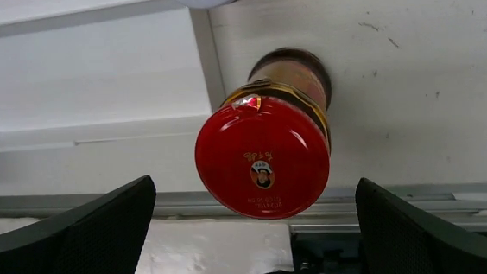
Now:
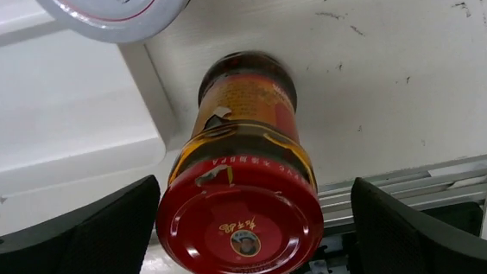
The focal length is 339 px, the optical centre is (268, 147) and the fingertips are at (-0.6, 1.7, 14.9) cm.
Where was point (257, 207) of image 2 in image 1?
[276, 140]
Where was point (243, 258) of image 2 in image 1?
[259, 189]
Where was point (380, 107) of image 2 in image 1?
[408, 117]
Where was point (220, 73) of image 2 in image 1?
[268, 61]
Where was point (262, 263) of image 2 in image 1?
[273, 198]
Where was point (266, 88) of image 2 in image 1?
[304, 72]
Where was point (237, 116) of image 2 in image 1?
[274, 80]
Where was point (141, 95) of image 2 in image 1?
[203, 72]
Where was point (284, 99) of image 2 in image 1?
[318, 85]
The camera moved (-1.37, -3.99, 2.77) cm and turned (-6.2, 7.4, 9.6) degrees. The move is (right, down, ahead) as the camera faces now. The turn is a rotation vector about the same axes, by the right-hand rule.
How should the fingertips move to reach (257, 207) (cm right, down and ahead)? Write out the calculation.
In image 1: (276, 140)
Lens distortion: small
Corrected for the turn = (276, 140) rotated by (6.2, -7.4, -9.6) degrees = (228, 105)
Parallax in y = 105 - 207 = -102 px
Pixels from centre = 105 - 147 = -42 px
Depth = (focal length × move down - pixels from centre × move ahead) / parallax = (339 × (-3.99) - (-42) × 2.77) / (-102) = (-1352.61 - (-116.34)) / (-102) = -1236.27 / (-102) = 12.1 cm
Right of the camera = (x - centre x) × depth / focal length = (257 - 268) × 12.1 / 339 = -0.4 cm
Down from the camera = (y - centre y) × depth / focal length = (207 - 147) × 12.1 / 339 = 2.1 cm
From the fingertips = (right, down, depth) - fingertips = (-0.4, 2.1, 12.1) - (-0.6, 1.7, 14.9) = (0.2, 0.4, -2.8) cm
If I closed now, would that point be between the fingertips? no
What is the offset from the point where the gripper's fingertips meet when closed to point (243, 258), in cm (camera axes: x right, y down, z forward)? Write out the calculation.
In image 1: (259, 189)
Lens distortion: small
Corrected for the turn = (259, 189) rotated by (6.2, -7.4, -9.6) degrees = (219, 157)
Parallax in y = 157 - 258 = -101 px
Pixels from centre = 157 - 147 = 10 px
Depth = (focal length × move down - pixels from centre × move ahead) / parallax = (339 × (-3.99) - 10 × 2.77) / (-101) = (-1352.61 - 27.7) / (-101) = -1380.31 / (-101) = 13.7 cm
Right of the camera = (x - centre x) × depth / focal length = (243 - 268) × 13.7 / 339 = -1.0 cm
Down from the camera = (y - centre y) × depth / focal length = (258 - 147) × 13.7 / 339 = 4.5 cm
From the fingertips = (right, down, depth) - fingertips = (-1.0, 4.5, 13.7) - (-0.6, 1.7, 14.9) = (-0.4, 2.8, -1.2) cm
If I closed now, would that point be between the fingertips? maybe
